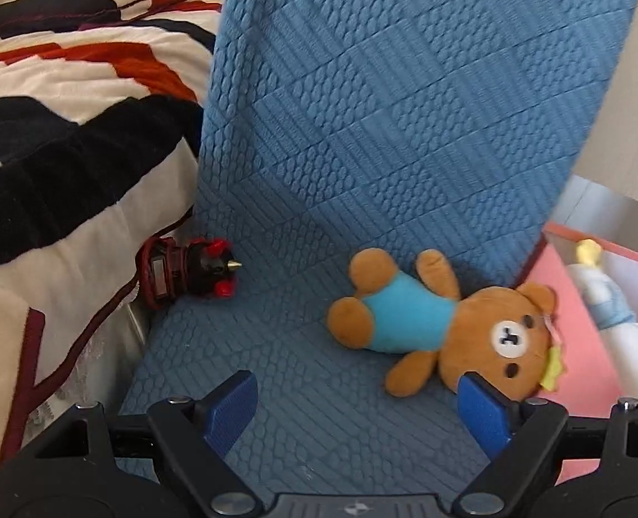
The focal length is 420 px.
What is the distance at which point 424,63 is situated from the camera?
35.7cm

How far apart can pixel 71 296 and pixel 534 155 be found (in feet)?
1.398

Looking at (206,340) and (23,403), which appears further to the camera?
(206,340)

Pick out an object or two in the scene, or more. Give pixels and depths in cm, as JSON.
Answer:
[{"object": "brown teddy bear", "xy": [449, 321], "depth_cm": 39.2}, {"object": "blue quilted seat", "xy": [303, 422], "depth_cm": 36.1}, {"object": "pink box", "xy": [573, 355], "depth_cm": 34.1}]

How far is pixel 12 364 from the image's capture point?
19.1 centimetres

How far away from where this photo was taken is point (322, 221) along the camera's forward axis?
0.469 m

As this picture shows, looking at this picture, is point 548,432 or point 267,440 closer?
point 548,432

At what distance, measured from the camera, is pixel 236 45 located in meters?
0.342

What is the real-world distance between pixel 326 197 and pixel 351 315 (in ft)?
0.426

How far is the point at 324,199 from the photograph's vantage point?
454 mm

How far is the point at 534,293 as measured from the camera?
393mm

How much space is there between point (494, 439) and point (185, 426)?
3.20 inches

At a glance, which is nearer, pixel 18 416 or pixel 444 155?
pixel 18 416

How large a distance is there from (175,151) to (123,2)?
47.9cm

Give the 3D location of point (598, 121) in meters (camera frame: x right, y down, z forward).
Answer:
(0.333, -0.175, 0.417)

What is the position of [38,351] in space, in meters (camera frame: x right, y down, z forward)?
(-0.172, 0.052, 0.214)

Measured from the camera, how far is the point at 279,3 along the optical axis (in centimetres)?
33.2

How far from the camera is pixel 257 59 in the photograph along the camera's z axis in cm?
36.2
